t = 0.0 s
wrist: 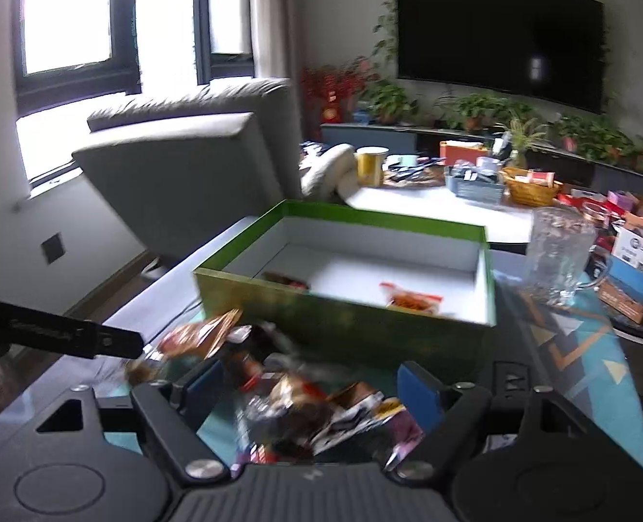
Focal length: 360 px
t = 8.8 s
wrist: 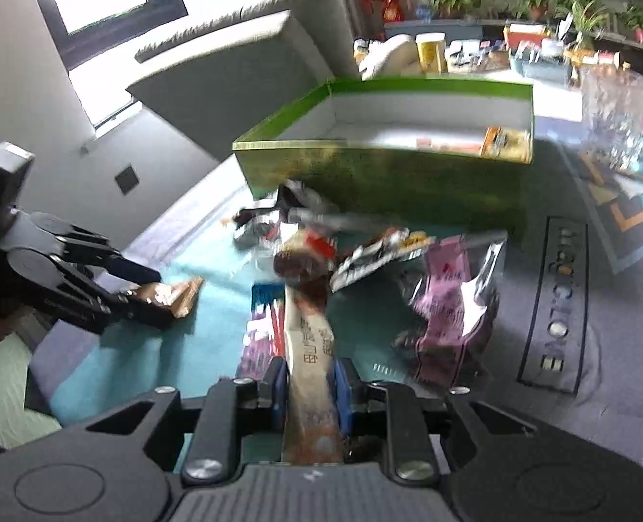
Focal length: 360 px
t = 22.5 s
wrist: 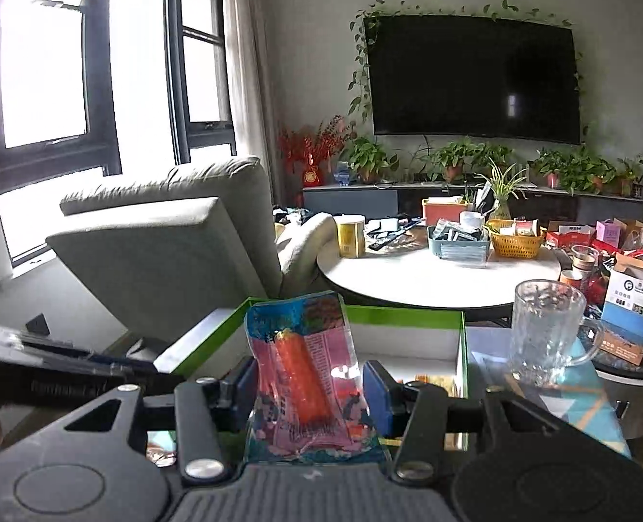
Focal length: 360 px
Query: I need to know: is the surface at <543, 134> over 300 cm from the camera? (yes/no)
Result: no
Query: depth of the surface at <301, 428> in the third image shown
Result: 12.1 cm
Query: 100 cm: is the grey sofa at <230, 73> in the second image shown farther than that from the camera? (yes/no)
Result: no
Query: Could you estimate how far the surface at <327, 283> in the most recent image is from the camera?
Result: 99.0 cm
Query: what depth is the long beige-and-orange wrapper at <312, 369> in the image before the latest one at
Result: 13.4 cm
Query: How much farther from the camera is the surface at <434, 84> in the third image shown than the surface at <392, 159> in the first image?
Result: 103.9 cm
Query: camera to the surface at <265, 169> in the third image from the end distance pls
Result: 75.1 cm
